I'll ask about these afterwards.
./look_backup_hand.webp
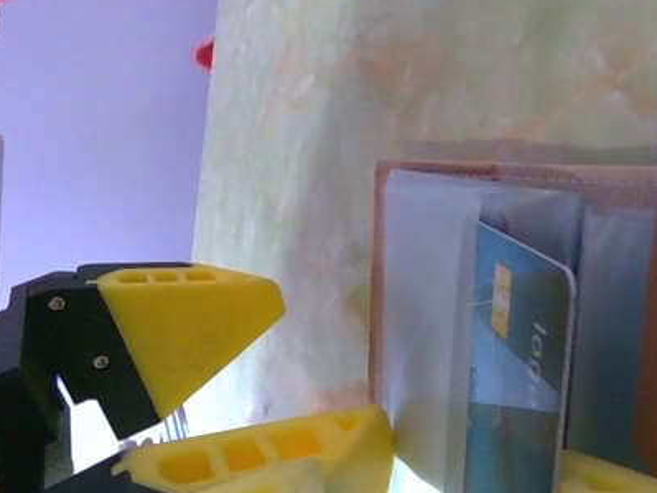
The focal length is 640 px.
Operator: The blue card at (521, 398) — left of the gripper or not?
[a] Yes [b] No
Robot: b
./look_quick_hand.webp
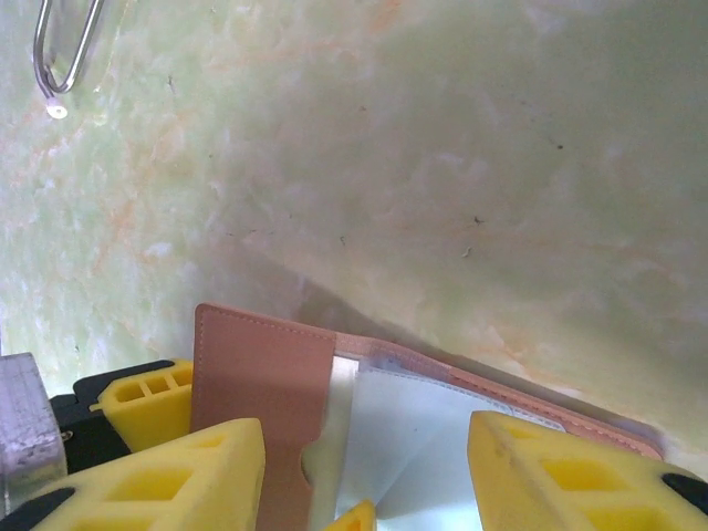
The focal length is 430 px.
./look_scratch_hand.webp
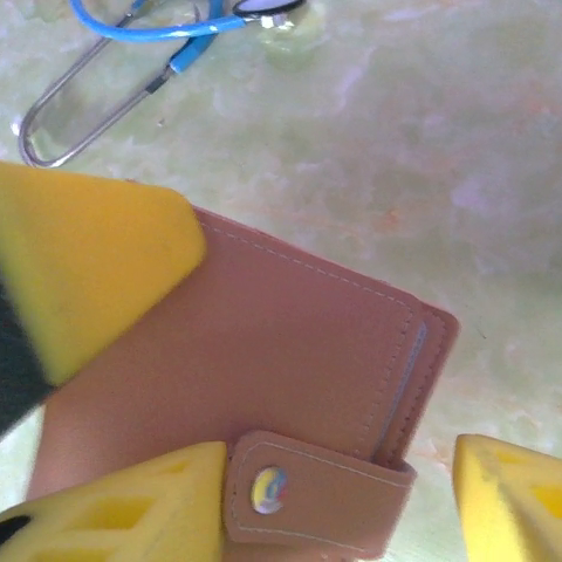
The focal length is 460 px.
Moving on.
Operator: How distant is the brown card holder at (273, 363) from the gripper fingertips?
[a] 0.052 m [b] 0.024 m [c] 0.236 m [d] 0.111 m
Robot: b
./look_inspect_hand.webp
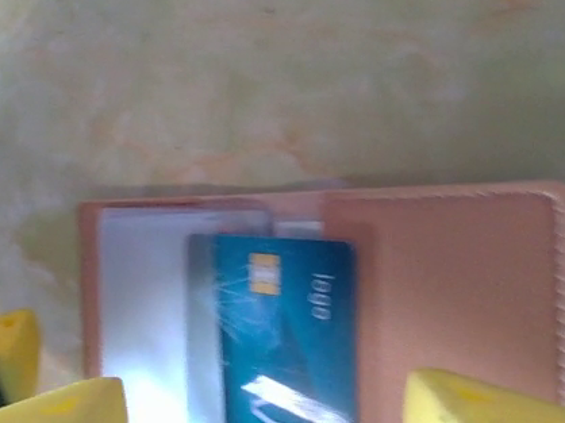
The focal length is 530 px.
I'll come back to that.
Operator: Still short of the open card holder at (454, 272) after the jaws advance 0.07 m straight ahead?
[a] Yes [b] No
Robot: b
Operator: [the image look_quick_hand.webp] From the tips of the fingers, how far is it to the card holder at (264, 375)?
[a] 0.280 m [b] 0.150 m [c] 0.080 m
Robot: c
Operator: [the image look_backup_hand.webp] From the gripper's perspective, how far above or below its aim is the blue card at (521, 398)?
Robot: Up: 0.008 m.
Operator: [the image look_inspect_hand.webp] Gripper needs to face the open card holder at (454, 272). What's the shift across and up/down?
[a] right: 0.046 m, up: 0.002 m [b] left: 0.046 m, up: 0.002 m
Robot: a
